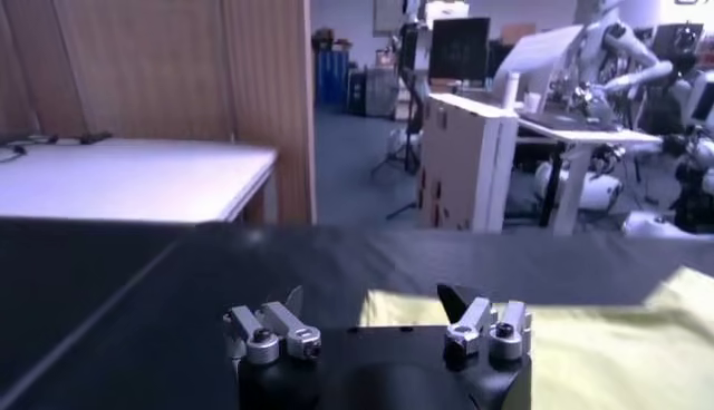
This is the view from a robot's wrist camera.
The surface at <99, 67> or the surface at <118, 330>, which one's closer?
The surface at <118, 330>
How much is the distance from the surface at <118, 330> to the surface at <618, 291>? [inches] No need to be exact.
23 in
Camera-to-surface at <211, 30> range? [inches] No need to be exact.
45 in
